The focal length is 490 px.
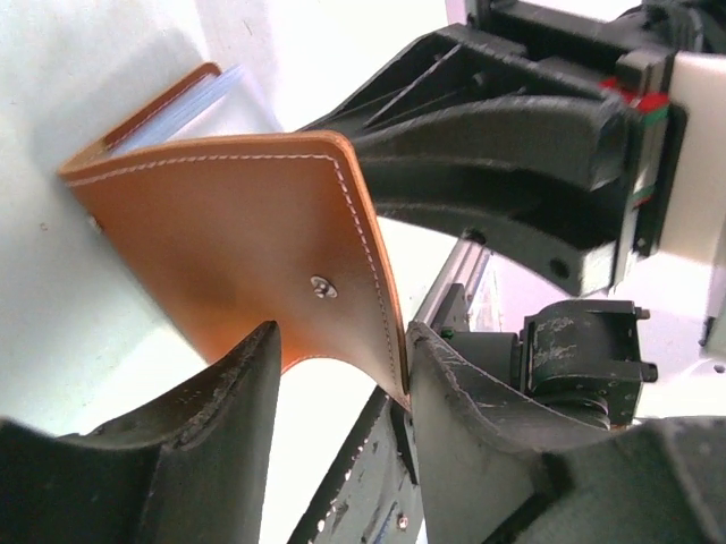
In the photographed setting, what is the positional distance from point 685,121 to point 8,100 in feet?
0.552

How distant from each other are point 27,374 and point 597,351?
0.324m

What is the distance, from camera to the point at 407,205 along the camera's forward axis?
0.574 ft

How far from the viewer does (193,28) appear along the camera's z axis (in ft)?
0.568

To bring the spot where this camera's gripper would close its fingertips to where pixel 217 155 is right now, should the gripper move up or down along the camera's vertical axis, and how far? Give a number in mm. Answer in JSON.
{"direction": "up", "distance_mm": 42}

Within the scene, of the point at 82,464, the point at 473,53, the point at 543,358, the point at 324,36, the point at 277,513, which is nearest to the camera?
the point at 82,464

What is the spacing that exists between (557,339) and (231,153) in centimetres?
30.8

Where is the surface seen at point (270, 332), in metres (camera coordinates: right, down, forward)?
(-0.025, 0.016, 0.129)

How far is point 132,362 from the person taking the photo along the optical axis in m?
0.144

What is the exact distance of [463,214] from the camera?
6.58 inches

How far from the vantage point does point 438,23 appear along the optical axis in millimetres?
481

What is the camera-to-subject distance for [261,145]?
3.72 inches

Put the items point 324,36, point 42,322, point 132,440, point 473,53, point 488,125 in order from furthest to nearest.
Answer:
1. point 324,36
2. point 473,53
3. point 488,125
4. point 42,322
5. point 132,440

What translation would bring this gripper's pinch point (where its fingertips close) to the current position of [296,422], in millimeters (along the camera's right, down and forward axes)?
(-25, 51, 76)

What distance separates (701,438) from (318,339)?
114 millimetres

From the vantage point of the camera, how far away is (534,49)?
0.163 meters

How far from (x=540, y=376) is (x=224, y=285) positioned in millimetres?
270

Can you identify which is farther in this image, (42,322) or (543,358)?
(543,358)

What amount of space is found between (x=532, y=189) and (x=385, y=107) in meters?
0.064

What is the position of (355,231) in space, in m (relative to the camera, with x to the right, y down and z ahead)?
(-0.002, -0.009, 0.105)

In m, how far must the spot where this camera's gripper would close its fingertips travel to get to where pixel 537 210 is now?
0.072

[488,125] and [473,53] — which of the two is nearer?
[488,125]

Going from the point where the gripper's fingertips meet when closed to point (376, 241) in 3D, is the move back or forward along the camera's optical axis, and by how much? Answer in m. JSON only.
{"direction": "back", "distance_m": 0.044}

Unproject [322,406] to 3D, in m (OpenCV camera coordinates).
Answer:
(-0.021, 0.068, 0.247)

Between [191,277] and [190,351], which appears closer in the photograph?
[191,277]

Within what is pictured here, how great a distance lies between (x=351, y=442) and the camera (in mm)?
275

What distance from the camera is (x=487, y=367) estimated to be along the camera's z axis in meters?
0.373
